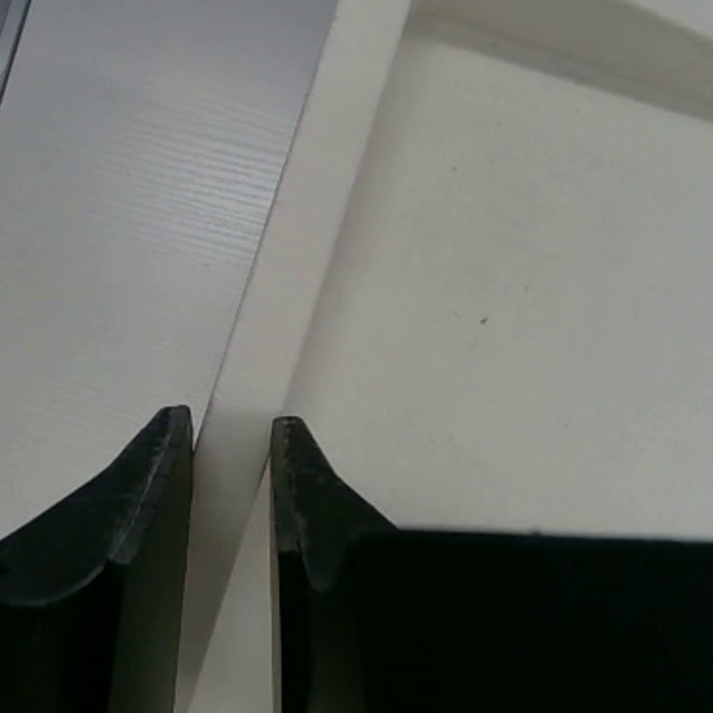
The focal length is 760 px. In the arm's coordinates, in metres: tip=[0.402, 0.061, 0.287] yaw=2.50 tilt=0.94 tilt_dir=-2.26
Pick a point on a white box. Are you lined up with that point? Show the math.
White box: at (313, 216)
Going straight down, the gripper lands at: (228, 429)
Gap right in the picture ≈ 0.015 m
Gap up in the picture ≈ 0.039 m
Picture right, in the arm's axes = (cos(yaw), sin(yaw)) = (cos(2.50), sin(2.50)) = (-0.801, 0.598)
Picture up, in the arm's axes = (-sin(yaw), cos(yaw)) = (-0.598, -0.801)
Move = gap right · picture right + gap up · picture up = 0.015 · (-0.801, 0.598) + 0.039 · (-0.598, -0.801) = (-0.035, -0.022) m
New position = tip + move = (0.402, 0.061) + (-0.035, -0.022) = (0.367, 0.039) m
Length of the move = √((-0.035)² + (-0.022)²) = 0.041 m
Lined up (within 0.02 m)? 0.041 ≥ 0.02, so no
